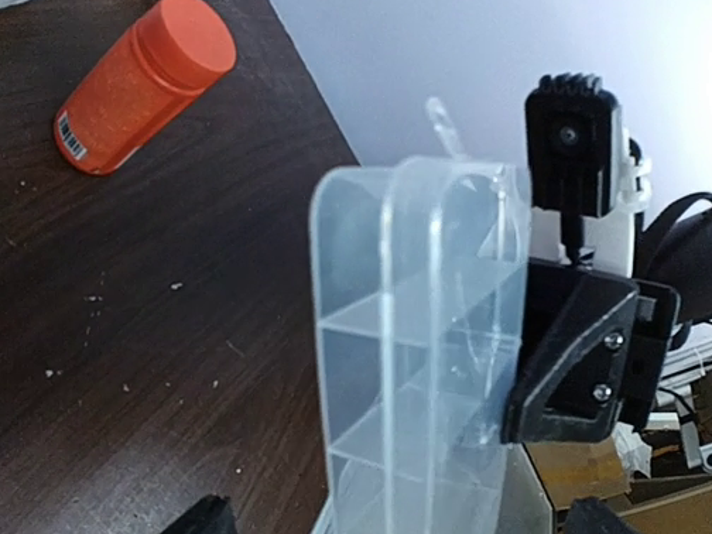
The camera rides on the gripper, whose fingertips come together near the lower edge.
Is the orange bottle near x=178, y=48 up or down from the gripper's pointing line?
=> up
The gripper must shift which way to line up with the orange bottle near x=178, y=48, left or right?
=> left
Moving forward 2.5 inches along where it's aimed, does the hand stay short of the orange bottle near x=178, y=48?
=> yes
